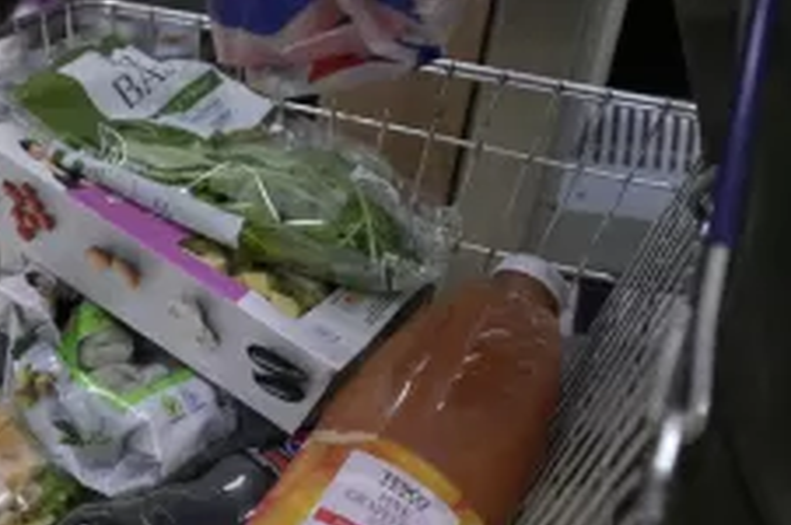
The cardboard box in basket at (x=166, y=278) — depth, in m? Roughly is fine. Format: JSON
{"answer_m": 0.70}
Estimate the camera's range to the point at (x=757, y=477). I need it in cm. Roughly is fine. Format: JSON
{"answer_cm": 49}
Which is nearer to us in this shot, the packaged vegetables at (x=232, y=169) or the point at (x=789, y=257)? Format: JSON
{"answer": "point at (x=789, y=257)"}
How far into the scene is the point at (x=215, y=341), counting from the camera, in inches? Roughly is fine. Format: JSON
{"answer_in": 28}
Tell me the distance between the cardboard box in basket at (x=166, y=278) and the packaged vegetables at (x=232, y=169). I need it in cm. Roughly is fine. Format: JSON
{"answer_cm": 7}
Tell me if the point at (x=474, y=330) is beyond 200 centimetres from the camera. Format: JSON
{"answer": false}
